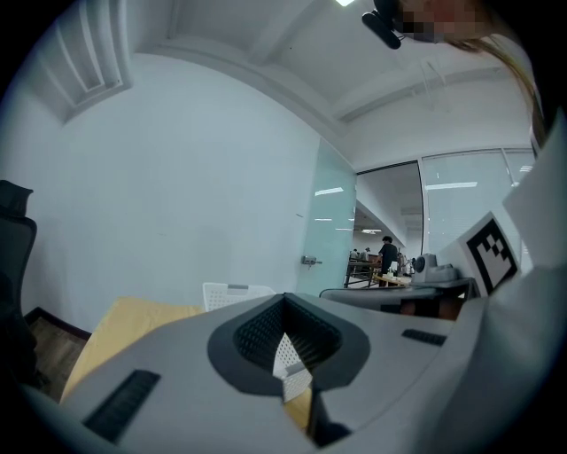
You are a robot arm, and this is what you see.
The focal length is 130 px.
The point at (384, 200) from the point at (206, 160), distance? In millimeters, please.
3908 mm

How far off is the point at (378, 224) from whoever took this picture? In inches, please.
133.7 in

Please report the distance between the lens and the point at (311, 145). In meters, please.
1.380 m

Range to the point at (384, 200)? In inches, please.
118.7 in

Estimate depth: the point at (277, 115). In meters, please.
1.120 m

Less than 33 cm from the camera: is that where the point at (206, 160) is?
nope

